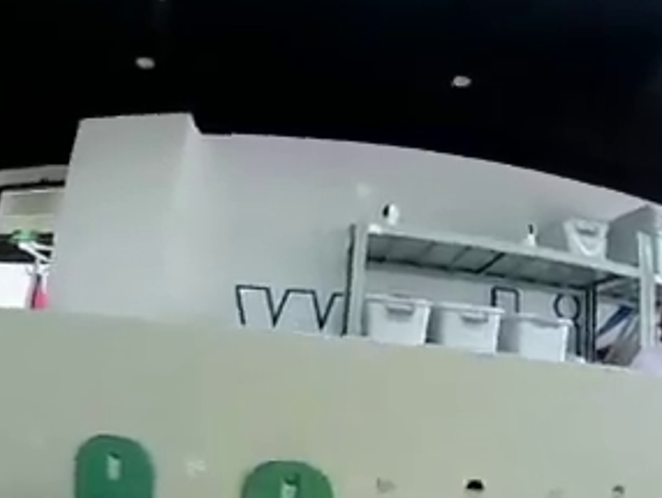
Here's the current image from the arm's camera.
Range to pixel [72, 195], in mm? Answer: 2591 mm
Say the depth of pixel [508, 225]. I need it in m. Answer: 2.88 m
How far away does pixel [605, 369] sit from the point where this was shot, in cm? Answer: 13 cm
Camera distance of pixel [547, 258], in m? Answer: 2.29 m
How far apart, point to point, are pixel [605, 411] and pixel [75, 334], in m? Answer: 0.16 m
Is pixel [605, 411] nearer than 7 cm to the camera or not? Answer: no
